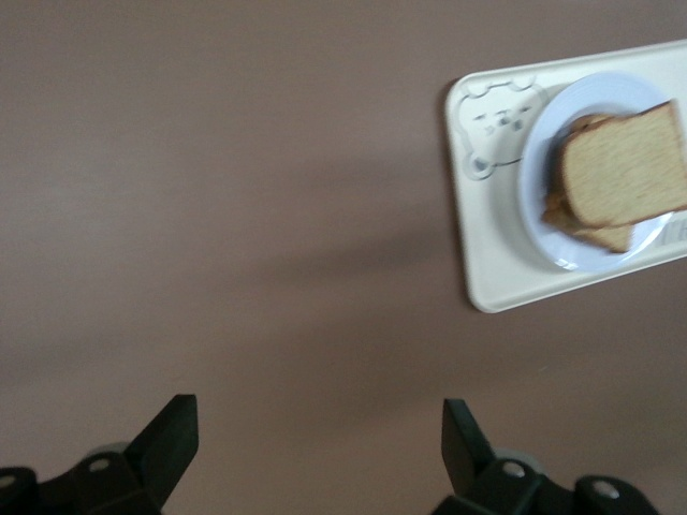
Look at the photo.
Okay, the surface at (x=539, y=126) versus the surface at (x=114, y=81): which one's closer to the camera?
Answer:
the surface at (x=114, y=81)
Okay, the surface at (x=452, y=339) versus the surface at (x=171, y=219): which one's closer to the camera?
Answer:
the surface at (x=171, y=219)
Okay, the surface at (x=414, y=219) versus the surface at (x=89, y=104): which one's closer to the camera?
Answer:
the surface at (x=89, y=104)
Distance of the surface at (x=85, y=150) from the lens in cm?
Answer:
~36.9 centimeters
So how far is the surface at (x=171, y=219) from the surface at (x=85, y=150) in cm?
Answer:
~9.3 centimeters
